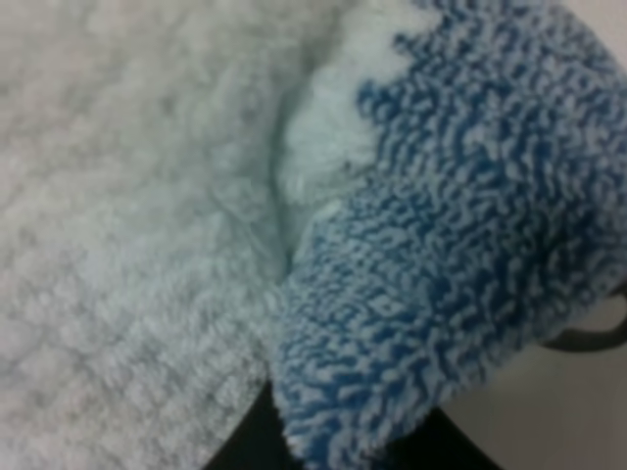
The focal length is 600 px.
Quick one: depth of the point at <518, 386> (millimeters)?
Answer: I'd say 135 mm.
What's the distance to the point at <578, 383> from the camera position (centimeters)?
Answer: Its depth is about 13.6 cm.
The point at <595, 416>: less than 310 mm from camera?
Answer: Yes.
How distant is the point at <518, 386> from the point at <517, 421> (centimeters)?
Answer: Just about 0.9 cm.
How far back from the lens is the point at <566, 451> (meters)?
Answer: 0.141 m from the camera.
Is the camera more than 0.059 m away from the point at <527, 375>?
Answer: Yes.
